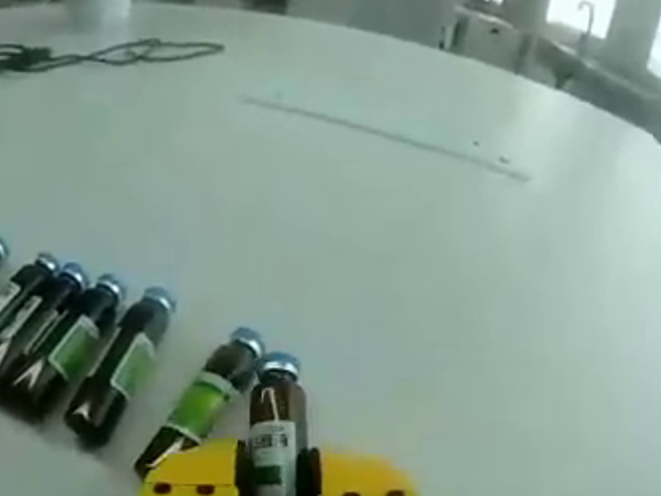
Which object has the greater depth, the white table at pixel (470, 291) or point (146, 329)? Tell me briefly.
It would be the white table at pixel (470, 291).

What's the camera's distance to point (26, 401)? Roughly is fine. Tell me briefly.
It's about 12 cm away.

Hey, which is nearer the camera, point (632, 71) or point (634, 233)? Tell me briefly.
Point (634, 233) is nearer the lens.

